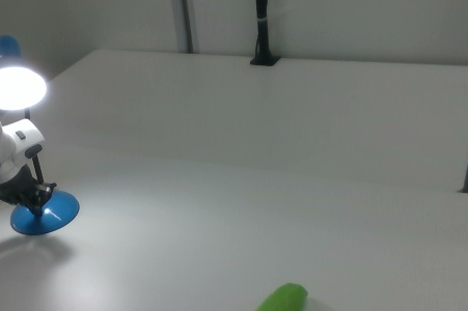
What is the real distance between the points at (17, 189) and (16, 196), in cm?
6.6
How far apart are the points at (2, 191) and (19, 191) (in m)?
0.03
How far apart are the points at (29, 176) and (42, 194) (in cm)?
5.2
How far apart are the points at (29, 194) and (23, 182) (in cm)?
5.5
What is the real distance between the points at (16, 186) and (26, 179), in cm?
2.4
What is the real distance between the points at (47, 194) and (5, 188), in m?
0.09
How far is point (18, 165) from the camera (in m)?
1.07
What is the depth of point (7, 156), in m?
1.04
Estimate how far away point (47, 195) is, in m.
1.16
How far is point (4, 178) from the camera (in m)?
1.07
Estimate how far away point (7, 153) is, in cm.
104.3
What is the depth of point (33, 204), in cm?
120.9
